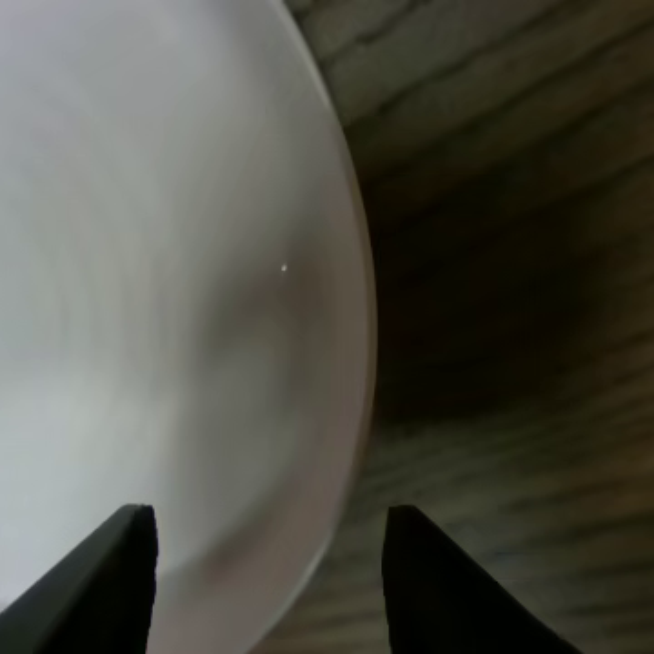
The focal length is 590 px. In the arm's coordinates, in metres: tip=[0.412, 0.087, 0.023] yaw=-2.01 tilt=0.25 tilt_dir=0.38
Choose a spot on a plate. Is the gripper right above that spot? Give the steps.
Plate: at (29, 289)
Spot straight below the gripper: (287, 454)
Offset right in the picture ≈ -0.056 m
Offset up in the picture ≈ 0.033 m
Picture right, in the arm's axes = (cos(yaw), sin(yaw)) = (cos(-2.01), sin(-2.01)) = (-0.425, -0.905)
Picture up, in the arm's axes = (-sin(yaw), cos(yaw)) = (0.905, -0.425)
Move = offset right · picture right + offset up · picture up = -0.056 · (-0.425, -0.905) + 0.033 · (0.905, -0.425) = (0.054, 0.037) m
Target = tip + move = (0.412, 0.087) + (0.054, 0.037) = (0.466, 0.124) m
Distance to move = √(0.054² + 0.037²) = 0.065 m
Lined up (within 0.02 m)? 0.065 ≥ 0.02, so no
